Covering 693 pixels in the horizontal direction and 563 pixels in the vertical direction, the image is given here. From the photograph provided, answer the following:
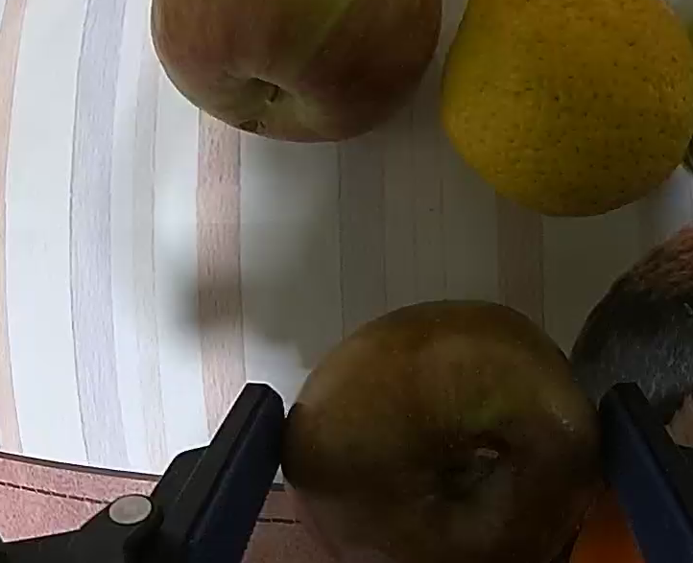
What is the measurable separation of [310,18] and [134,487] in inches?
5.59

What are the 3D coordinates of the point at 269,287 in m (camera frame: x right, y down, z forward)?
(-0.021, 0.002, 0.158)

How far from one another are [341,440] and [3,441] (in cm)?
14.0

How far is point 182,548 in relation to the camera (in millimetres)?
75

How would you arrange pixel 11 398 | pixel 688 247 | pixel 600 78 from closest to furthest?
pixel 600 78 < pixel 688 247 < pixel 11 398

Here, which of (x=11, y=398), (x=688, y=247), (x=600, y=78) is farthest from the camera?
(x=11, y=398)

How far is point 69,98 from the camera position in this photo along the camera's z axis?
0.165 m

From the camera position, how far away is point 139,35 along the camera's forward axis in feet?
0.528

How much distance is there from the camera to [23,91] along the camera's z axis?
16.7 centimetres

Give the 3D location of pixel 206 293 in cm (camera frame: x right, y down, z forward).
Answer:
(-3.9, 0.4, 16.0)

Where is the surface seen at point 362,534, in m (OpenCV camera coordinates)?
(0.002, 0.046, 0.100)

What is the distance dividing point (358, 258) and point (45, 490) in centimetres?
13.2

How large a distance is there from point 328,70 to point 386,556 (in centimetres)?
9.1

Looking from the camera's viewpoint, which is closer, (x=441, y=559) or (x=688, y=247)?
(x=441, y=559)

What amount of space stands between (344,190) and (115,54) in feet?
0.279

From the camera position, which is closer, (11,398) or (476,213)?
(476,213)

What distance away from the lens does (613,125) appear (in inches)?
3.82

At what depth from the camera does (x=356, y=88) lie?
111mm

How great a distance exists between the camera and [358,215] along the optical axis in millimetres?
154

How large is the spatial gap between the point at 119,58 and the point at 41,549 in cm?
14.0

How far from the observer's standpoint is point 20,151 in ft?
0.551

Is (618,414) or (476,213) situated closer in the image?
(618,414)

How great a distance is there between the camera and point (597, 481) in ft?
0.342
